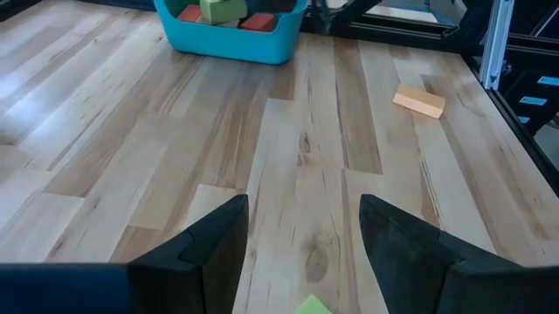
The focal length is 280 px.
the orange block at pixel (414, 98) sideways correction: 6.2 inches right
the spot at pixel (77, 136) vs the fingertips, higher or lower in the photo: Higher
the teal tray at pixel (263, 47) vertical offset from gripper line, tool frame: 2.6 inches up
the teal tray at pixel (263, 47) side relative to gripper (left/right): Left
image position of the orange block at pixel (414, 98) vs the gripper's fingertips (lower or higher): Higher
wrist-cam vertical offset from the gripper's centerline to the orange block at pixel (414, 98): 0.2 inches up
